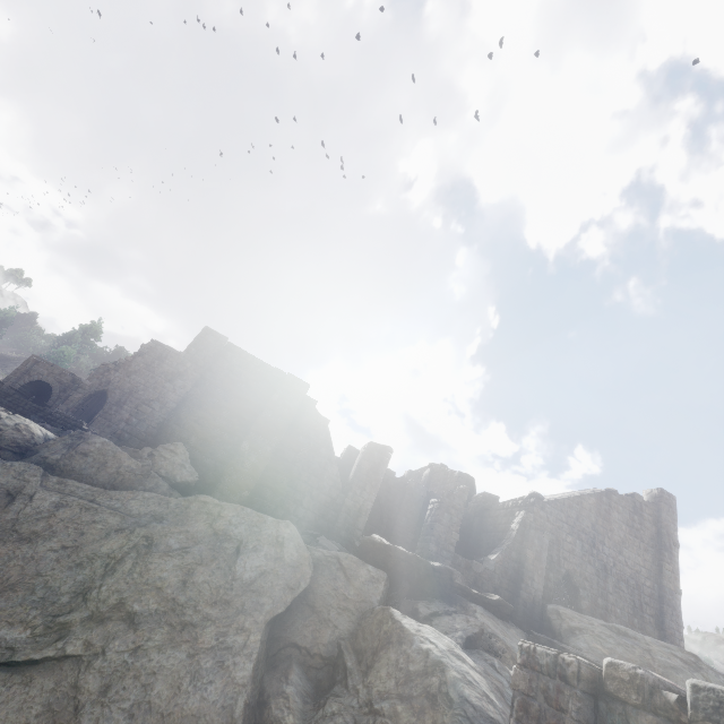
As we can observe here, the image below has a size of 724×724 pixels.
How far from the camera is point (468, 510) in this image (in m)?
25.5

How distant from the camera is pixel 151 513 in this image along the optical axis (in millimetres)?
10938

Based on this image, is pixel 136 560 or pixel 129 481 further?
pixel 129 481

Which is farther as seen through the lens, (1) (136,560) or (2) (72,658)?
(1) (136,560)

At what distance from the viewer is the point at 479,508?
80.6 feet

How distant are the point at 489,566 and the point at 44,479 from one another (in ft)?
61.5

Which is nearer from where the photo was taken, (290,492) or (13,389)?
(290,492)

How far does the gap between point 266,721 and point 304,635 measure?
6.79 feet

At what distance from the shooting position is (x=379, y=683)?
27.6 feet

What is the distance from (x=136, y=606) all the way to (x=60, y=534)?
3.02 m

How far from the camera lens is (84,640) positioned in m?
8.00

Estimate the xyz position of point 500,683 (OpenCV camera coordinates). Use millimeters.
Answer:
(3538, 8217, 9242)

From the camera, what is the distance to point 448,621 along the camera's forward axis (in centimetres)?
1128

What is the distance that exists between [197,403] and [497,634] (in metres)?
15.2

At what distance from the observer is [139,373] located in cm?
3142

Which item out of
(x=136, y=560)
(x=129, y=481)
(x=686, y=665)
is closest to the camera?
(x=136, y=560)

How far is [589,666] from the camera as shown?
501 cm

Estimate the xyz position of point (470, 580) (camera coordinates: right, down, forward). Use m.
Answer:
(5.23, 10.60, 17.53)

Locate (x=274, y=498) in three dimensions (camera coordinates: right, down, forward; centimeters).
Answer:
(-388, 604, 1603)

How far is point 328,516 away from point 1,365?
76.3m

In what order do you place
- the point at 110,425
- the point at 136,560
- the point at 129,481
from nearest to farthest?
1. the point at 136,560
2. the point at 129,481
3. the point at 110,425

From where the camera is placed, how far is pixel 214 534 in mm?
10758

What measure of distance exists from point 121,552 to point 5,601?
2.25 metres
